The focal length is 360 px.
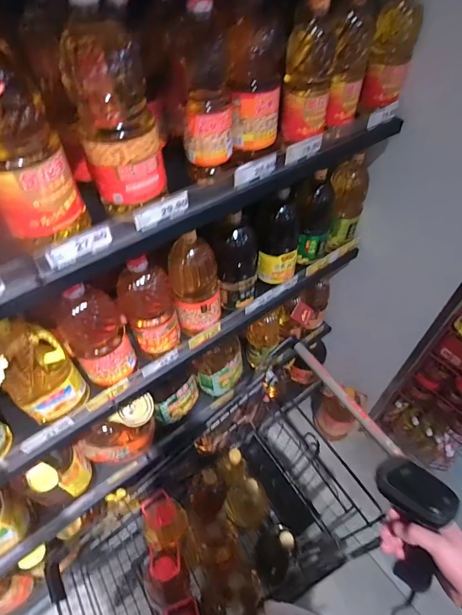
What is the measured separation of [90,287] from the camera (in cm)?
63.7

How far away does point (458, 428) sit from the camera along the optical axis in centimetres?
112.1

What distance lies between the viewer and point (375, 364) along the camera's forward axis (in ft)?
4.201

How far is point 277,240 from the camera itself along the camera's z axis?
83.2cm

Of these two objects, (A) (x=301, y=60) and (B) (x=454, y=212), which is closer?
(A) (x=301, y=60)

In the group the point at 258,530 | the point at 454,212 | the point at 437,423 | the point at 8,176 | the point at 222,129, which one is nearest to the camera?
the point at 8,176

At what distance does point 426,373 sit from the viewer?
112.8 cm

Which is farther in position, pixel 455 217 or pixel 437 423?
pixel 437 423

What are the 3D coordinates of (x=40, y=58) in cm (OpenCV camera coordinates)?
(-25.7, -33.6, 48.8)

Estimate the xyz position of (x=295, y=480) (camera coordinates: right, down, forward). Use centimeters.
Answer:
(15.9, 43.0, 89.7)

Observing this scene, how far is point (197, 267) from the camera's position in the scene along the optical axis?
75.8 centimetres

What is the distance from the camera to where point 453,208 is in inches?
31.62

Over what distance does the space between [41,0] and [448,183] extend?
80.1 centimetres

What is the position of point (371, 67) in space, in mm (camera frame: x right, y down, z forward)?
(274, -469, 706)

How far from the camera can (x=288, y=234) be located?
2.681 feet

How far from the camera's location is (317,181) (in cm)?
82.2

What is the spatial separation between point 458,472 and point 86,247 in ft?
5.327

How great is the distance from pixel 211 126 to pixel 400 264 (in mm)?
704

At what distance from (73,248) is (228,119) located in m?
0.309

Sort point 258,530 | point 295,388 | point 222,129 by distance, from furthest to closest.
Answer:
point 295,388 > point 258,530 > point 222,129

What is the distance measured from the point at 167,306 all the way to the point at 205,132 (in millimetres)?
336

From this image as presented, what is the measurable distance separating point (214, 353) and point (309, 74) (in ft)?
2.354

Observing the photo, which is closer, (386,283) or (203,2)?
(203,2)
